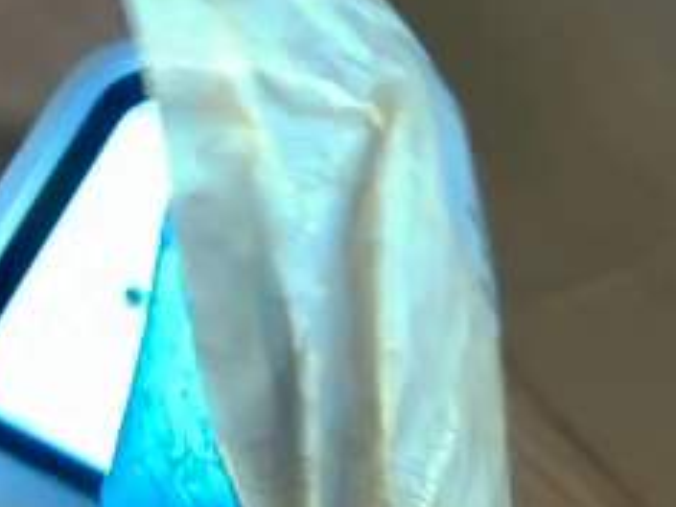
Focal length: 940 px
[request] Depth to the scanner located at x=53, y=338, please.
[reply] It's 18.3 cm away.
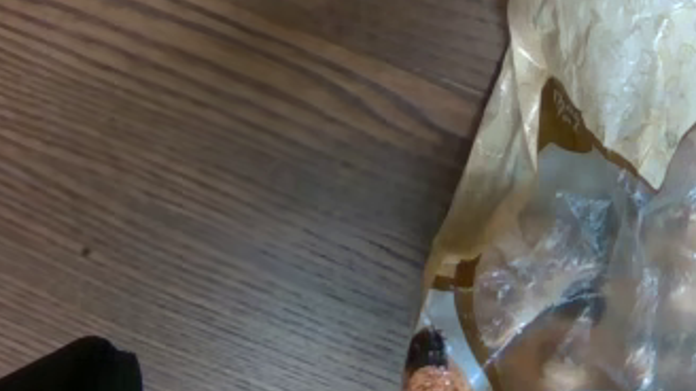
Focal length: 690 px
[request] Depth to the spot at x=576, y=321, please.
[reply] It's 18.3 cm away.
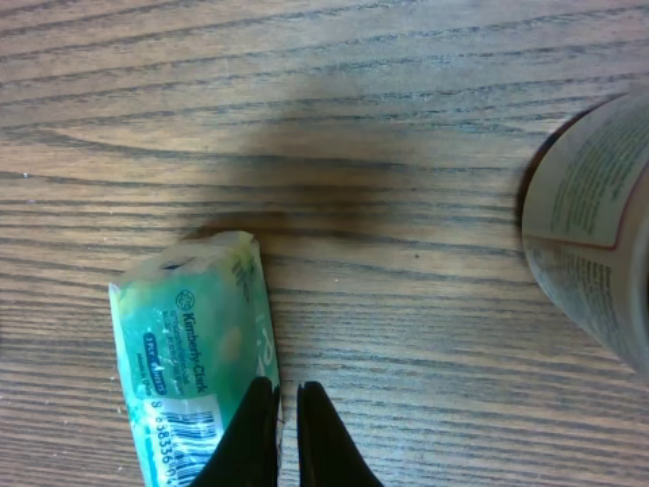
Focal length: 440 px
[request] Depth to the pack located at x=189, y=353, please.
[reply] It's 9.0 cm away.
